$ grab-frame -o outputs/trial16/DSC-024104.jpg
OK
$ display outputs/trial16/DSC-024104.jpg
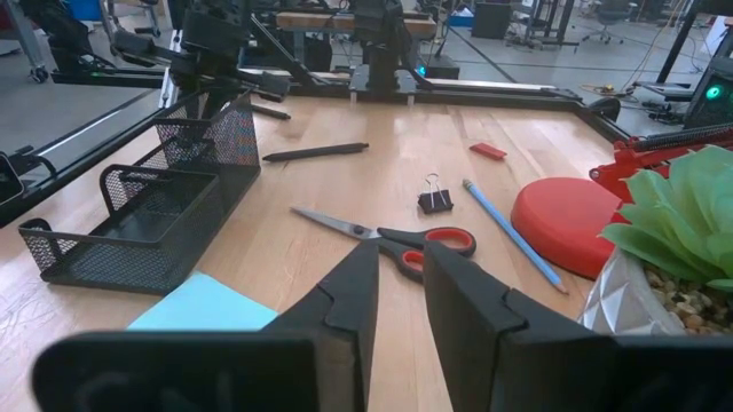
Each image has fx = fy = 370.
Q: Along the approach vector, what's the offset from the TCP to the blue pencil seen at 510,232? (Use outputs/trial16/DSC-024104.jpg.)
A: 22.6 cm along the approach axis.
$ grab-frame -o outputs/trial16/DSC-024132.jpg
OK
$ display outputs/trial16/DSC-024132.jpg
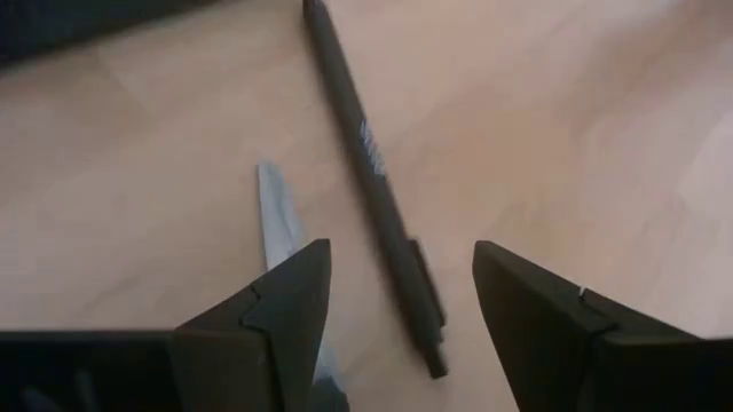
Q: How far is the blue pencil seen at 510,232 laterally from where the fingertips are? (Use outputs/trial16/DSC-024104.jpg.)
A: Maybe 12.8 cm right.
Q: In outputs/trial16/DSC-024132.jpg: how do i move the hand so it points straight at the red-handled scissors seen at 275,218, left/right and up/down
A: Shift 3.8 cm left and 1.2 cm up.
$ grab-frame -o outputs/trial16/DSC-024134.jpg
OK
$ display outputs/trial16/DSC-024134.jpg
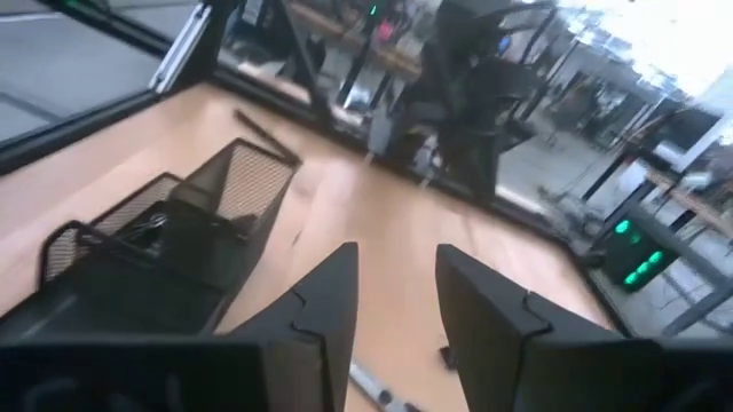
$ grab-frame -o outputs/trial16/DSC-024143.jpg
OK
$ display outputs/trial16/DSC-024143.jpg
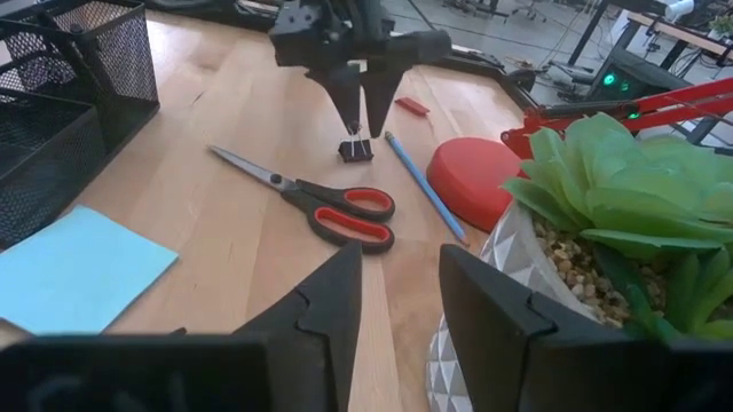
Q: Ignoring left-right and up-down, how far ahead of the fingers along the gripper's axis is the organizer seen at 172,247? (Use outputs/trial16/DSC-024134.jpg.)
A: About 11.9 cm, forward only.
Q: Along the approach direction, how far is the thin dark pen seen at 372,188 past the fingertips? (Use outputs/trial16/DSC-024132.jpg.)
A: Estimated 2.3 cm.
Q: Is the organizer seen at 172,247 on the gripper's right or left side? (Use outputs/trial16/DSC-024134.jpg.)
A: From what I can see, left.
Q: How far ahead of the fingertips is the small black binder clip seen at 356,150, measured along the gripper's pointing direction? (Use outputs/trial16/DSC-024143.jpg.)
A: About 28.5 cm, forward only.
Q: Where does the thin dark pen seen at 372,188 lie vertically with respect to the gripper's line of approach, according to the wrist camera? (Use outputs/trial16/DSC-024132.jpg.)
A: Just 1.7 cm up.
